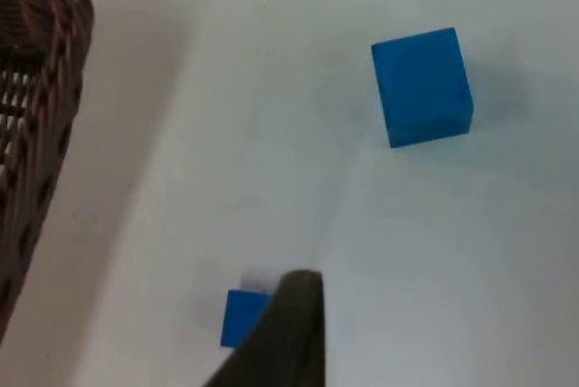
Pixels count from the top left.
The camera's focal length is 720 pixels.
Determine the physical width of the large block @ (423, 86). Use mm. 50 millimeters
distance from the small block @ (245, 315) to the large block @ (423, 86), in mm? 158 millimeters
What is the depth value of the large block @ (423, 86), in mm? 399 millimeters
